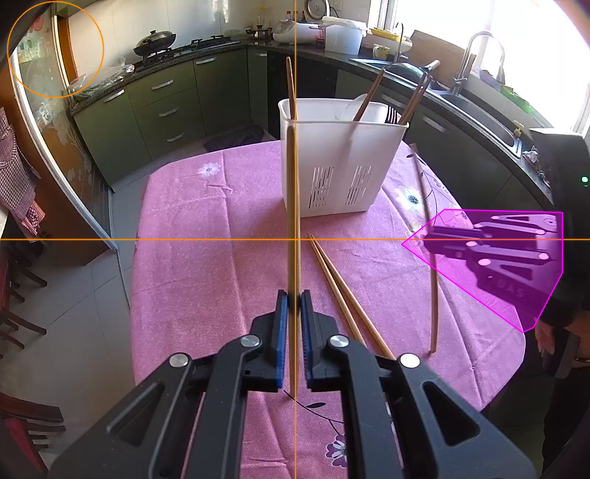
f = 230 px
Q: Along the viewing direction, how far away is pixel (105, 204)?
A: 1.141 metres
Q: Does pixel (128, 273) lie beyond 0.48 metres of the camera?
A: yes
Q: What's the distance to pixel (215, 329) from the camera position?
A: 0.238 metres
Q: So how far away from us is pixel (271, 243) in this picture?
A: 0.305 metres
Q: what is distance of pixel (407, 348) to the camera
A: 0.229 metres
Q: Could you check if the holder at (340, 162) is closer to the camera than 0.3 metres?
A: yes
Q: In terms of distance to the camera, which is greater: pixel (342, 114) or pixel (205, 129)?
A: pixel (205, 129)
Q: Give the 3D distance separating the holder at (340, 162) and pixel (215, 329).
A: 0.241 metres
